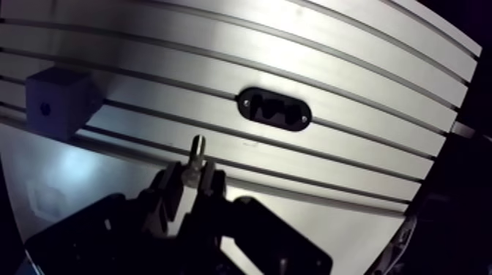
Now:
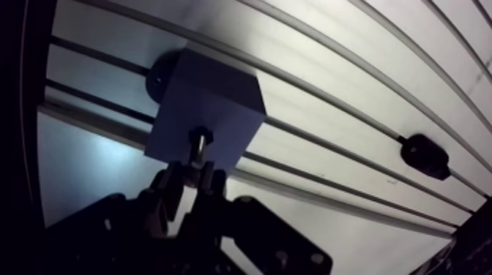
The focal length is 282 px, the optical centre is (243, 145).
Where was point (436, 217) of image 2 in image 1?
[358, 189]
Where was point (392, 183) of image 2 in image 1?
[251, 146]
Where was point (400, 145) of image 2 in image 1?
[236, 103]
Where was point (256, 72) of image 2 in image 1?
[91, 70]
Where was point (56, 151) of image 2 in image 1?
[8, 148]
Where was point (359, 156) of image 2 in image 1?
[201, 122]
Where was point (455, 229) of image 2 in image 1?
[407, 205]
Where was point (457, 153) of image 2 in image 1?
[327, 101]
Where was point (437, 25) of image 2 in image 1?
out of view
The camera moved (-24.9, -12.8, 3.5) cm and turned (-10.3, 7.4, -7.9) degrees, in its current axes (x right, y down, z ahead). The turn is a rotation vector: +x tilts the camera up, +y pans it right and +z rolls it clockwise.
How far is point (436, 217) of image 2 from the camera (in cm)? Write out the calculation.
Same point in image 1: (358, 189)
Lens distortion: too large to triangulate
Depth by eye ≈ 44.0 cm
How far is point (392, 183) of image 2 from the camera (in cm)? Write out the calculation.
Same point in image 1: (251, 146)
Lens distortion: too large to triangulate
Depth by eye ≈ 36.4 cm
